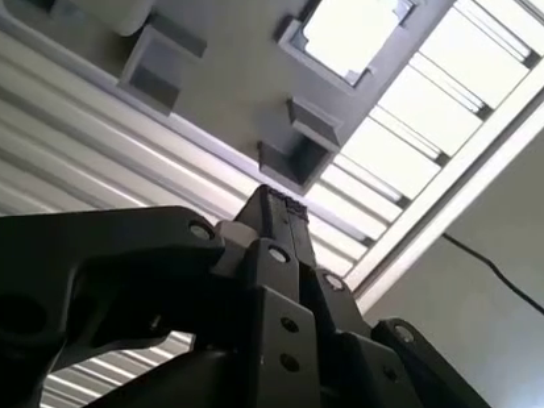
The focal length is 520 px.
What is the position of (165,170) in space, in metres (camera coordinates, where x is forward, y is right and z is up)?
(0.356, -0.073, 0.023)

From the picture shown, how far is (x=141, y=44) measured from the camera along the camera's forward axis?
0.27 meters

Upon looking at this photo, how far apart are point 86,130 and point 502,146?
277 mm

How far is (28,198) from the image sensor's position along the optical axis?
360 mm

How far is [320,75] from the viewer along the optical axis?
1.056ft

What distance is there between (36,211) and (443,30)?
0.29 meters

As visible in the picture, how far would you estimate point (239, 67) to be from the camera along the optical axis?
0.32 meters

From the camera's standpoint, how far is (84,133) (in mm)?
340

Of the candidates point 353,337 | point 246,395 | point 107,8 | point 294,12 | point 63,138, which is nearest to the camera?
point 246,395

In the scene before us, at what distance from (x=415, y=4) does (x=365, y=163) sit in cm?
10.5

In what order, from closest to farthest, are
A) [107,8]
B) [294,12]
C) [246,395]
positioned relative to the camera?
[246,395]
[107,8]
[294,12]

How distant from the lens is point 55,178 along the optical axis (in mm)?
354

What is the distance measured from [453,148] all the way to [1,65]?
0.29 m

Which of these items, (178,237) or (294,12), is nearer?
(178,237)

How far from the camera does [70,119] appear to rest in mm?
336

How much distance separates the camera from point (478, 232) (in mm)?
1370

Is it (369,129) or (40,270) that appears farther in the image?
(369,129)

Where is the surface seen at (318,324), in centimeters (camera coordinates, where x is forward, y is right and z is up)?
(10.7, 1.0, -2.5)

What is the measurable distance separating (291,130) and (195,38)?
8.2 centimetres

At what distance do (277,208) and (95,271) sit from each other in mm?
68

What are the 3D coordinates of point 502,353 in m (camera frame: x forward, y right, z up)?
(1.590, 0.709, -0.460)

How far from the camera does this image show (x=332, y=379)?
3.66 inches

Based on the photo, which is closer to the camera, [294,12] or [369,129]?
[294,12]
